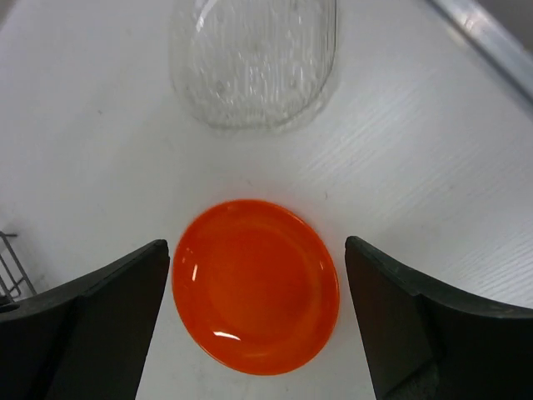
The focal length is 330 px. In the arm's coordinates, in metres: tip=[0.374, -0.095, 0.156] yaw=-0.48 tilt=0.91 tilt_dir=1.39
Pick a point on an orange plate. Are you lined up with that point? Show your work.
Orange plate: at (256, 285)
Where the gripper would land if lowered vertically: (317, 222)
Gap right in the picture ~ -0.054 m
Gap up in the picture ~ -0.055 m
Picture right, in the arm's axes = (cos(yaw), sin(yaw)) = (cos(-0.48), sin(-0.48)) = (0.887, -0.462)
Picture up, in the arm's axes = (-sin(yaw), cos(yaw)) = (0.462, 0.887)
Move = gap right * picture right + gap up * picture up = -0.054 * (0.887, -0.462) + (-0.055) * (0.462, 0.887) = (-0.073, -0.024) m
Target = tip + move = (0.374, -0.095) + (-0.073, -0.024) = (0.301, -0.119) m
Length of the move = sqrt((-0.073)**2 + (-0.024)**2) = 0.077 m
Lined up (within 0.02 m)? 0.077 >= 0.02, so no
